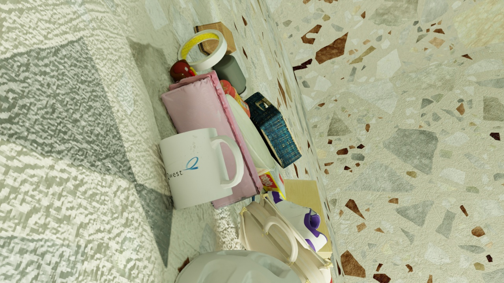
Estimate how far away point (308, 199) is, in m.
1.049
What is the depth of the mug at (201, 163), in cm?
50.4
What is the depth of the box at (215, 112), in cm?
60.7
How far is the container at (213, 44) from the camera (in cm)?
85.9
